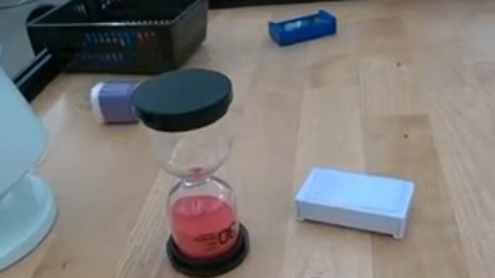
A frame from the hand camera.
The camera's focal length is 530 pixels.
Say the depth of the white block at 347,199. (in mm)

292 mm

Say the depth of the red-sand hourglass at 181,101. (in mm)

228 mm

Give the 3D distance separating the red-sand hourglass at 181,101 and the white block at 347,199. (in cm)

11.3 cm

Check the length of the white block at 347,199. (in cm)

6.1 cm

